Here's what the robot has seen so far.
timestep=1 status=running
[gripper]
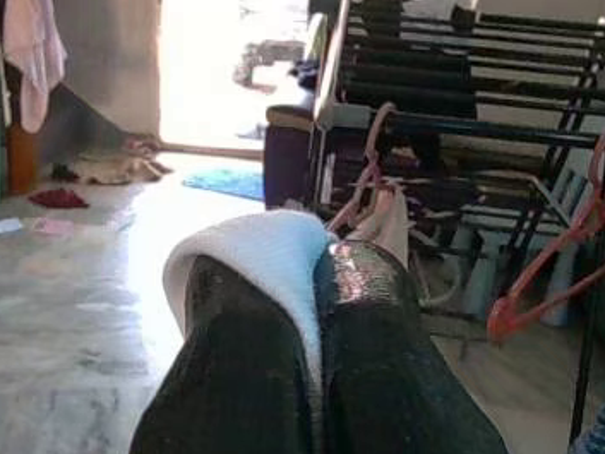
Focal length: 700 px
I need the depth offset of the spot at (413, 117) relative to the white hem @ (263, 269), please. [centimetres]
The spot at (413, 117) sits 76.6 cm further back.
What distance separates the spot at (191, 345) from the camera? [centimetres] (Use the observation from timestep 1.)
Roughly 7.1 cm from the viewpoint.
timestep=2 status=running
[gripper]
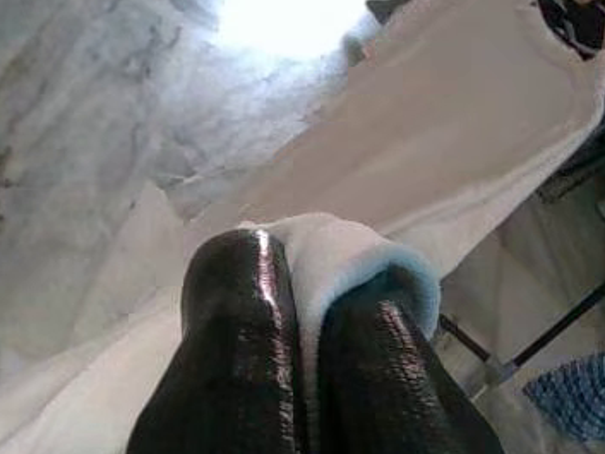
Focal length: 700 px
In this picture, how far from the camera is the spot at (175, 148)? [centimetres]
I'd estimate 126.6 cm.
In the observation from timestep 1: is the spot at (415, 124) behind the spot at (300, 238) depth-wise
Yes.
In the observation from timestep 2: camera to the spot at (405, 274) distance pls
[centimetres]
Roughly 8.9 cm from the viewpoint.
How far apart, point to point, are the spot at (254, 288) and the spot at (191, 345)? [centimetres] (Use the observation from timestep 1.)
Best guess: 1.1 cm.
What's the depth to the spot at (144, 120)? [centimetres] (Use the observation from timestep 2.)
125.9 cm from the camera.
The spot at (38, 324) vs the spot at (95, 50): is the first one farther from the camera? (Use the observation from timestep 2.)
No.
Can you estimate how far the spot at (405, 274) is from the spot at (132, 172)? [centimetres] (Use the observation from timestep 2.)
They're about 113.9 cm apart.
